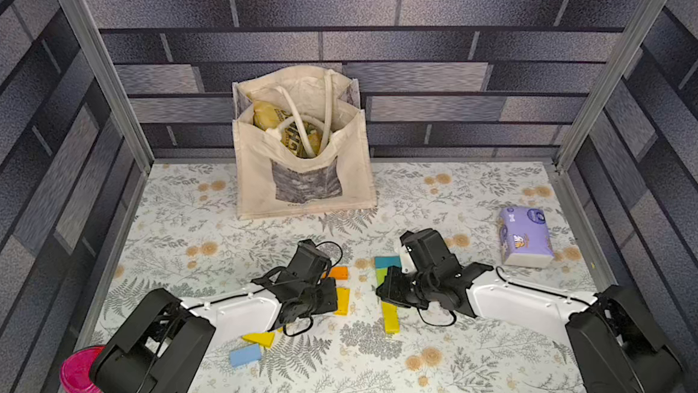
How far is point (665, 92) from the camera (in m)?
0.89
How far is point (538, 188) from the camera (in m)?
1.18
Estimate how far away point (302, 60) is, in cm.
104.0
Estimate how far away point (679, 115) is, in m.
0.85
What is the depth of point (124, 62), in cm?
103.1
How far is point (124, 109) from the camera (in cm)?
109.8
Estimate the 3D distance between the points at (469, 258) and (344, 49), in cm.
57.6
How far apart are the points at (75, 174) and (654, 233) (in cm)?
124.0
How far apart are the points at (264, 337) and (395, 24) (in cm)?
73.8
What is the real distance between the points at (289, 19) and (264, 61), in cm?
12.3
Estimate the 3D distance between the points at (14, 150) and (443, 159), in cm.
102.1
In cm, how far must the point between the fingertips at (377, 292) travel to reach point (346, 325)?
9.8
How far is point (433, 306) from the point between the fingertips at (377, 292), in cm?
14.0
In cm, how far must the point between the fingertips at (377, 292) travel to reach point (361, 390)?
19.4
